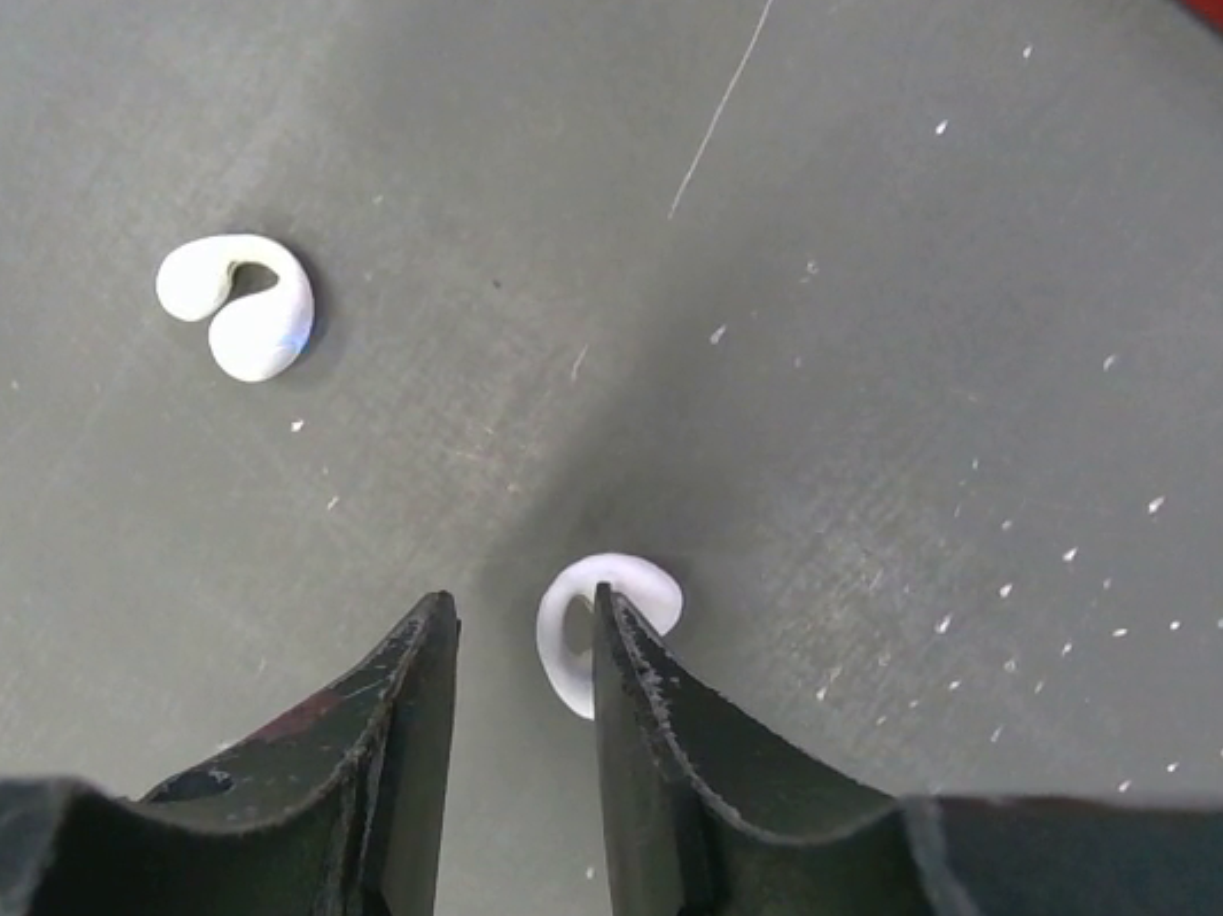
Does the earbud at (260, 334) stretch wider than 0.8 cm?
yes
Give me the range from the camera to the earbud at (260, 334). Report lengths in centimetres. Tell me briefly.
The distance from the camera to the earbud at (260, 334) is 15.4 cm.
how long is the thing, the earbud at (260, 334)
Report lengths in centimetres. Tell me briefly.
At full length, the earbud at (260, 334) measures close to 2.7 cm.
